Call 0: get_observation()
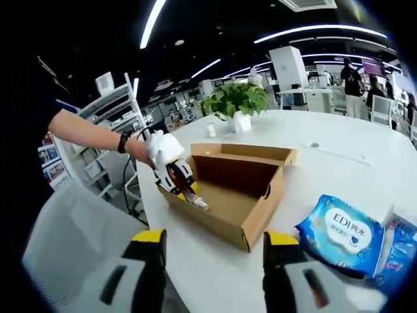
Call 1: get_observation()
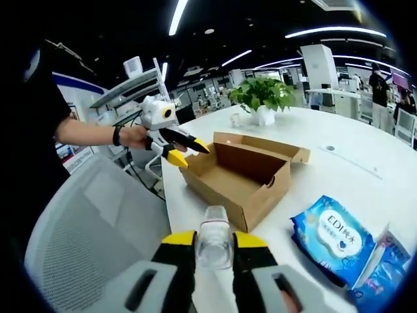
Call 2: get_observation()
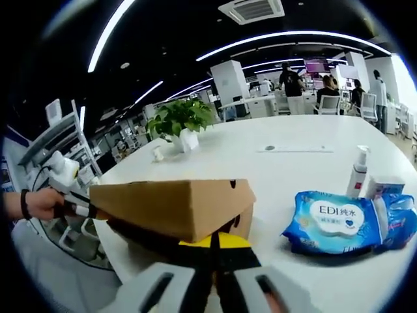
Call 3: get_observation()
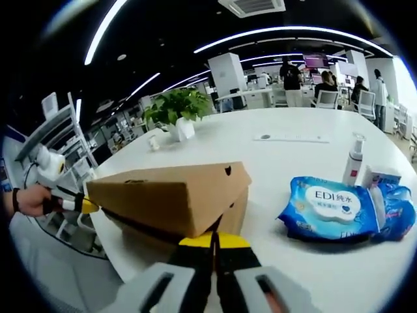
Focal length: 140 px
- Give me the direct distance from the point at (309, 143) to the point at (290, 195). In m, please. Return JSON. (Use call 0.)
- {"result_m": 0.304}
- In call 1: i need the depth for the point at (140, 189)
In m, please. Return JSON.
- {"result_m": 0.368}
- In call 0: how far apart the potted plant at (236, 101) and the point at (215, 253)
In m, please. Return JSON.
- {"result_m": 0.685}
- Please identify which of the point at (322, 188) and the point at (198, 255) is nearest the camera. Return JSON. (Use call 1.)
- {"result": "point at (198, 255)"}
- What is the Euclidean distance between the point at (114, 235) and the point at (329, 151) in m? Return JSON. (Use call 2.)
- {"result_m": 0.764}
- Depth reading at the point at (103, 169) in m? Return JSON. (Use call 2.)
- {"result_m": 1.918}
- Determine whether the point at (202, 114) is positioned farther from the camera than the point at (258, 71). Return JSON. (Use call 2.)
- {"result": false}
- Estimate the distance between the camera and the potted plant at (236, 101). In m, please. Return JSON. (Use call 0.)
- {"result_m": 0.664}
